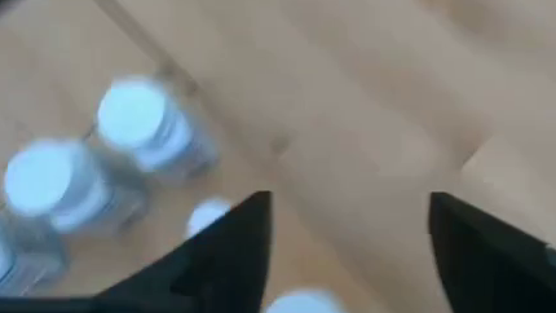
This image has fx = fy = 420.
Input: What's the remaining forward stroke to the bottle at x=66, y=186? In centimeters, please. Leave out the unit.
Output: 10.6
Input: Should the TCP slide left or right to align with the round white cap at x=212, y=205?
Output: left
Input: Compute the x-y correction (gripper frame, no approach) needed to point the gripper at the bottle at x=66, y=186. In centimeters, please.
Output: left by 14.6, then down by 5.1
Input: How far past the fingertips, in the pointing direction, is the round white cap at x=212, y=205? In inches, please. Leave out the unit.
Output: 4.7
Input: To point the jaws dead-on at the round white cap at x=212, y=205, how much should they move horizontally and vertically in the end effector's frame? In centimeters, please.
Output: left by 7.1, then down by 6.8
